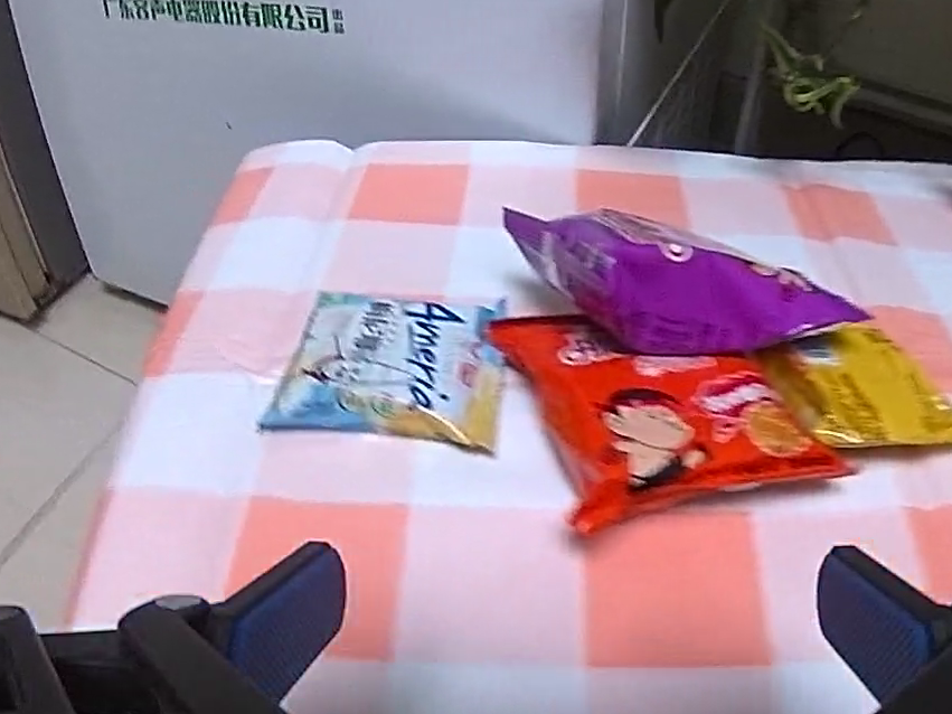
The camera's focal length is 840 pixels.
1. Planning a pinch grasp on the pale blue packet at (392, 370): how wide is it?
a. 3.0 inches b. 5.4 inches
a
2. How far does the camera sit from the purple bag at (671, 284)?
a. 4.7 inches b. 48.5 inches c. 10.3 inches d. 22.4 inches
c
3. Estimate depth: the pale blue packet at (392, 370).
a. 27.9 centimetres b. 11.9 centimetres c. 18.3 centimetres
a
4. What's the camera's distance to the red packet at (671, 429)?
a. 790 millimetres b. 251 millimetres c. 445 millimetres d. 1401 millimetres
b
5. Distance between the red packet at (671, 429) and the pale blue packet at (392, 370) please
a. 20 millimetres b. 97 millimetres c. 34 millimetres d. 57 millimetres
b
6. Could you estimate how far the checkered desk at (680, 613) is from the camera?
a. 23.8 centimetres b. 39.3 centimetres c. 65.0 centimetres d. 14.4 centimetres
a
